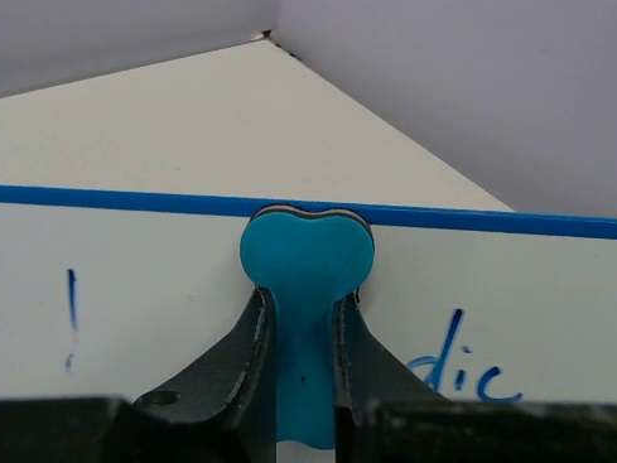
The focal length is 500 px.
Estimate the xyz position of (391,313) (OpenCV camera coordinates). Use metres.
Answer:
(0.027, 0.027, 0.160)

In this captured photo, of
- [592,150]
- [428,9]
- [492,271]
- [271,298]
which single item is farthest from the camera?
[428,9]

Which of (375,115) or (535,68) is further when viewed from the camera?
(375,115)

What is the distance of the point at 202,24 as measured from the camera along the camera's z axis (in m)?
0.666

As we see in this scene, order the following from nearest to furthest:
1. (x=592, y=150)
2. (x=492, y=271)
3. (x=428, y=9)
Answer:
(x=492, y=271) → (x=592, y=150) → (x=428, y=9)

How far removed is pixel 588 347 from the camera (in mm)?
153

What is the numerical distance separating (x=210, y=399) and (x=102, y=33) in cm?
59.9

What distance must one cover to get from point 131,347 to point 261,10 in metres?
0.657

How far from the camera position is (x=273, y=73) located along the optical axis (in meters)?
0.658

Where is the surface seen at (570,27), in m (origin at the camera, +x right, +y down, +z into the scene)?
(0.269, -0.209, 0.499)

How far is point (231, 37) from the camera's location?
2.352 ft

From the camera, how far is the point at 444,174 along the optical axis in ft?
1.915

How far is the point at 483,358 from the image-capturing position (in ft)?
0.524

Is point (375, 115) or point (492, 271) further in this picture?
point (375, 115)

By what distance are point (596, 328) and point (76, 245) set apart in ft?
0.575

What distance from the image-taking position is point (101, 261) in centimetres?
17.3

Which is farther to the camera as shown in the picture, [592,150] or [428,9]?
[428,9]

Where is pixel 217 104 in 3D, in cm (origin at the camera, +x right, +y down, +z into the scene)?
(-10.4, -14.6, 57.9)

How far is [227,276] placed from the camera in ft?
0.532

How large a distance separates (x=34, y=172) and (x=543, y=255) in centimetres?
43.2

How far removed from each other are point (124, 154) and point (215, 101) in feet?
0.464

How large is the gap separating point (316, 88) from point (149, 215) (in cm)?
52.4

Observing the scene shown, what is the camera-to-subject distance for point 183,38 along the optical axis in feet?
2.162
